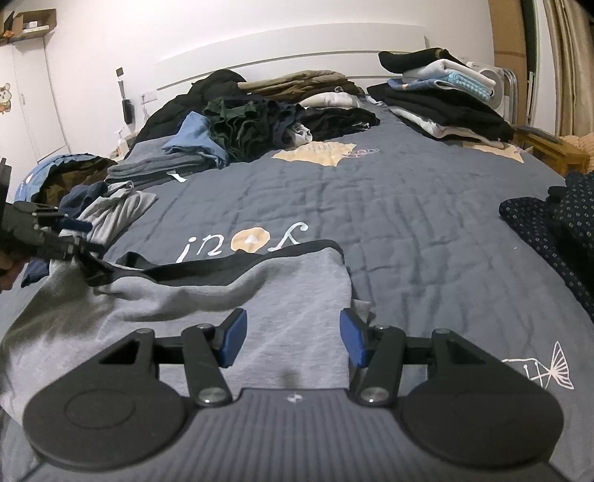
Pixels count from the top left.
Are the camera and the spot at (289, 310) separated by more than 40cm?
Nope.
Which is farther away in this picture, the black waistband at (222, 267) or the blue-grey bedspread at (408, 207)?
The blue-grey bedspread.
Tell me how far into the scene the white headboard at (297, 48) sits, measured from the camera.
Roughly 129.7cm.
How far is the grey garment at (260, 296) from me, looking through this camera?
Roughly 27.9cm.
